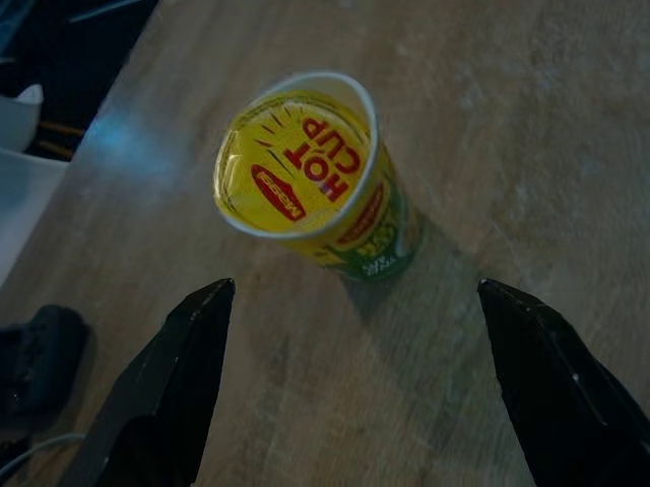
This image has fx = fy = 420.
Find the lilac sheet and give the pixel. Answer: not found
The cup at column 310, row 183 to the spot at column 443, row 222, how far in cm? Answer: 9.4
Looking at this photo, is the spot at column 117, row 279 farther from the camera than the spot at column 322, row 87? Answer: yes
Give the depth of the spot at column 561, row 138 relative to the camera. (Unit: cm) Answer: 22.7
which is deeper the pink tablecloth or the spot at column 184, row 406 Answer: no pink tablecloth in view
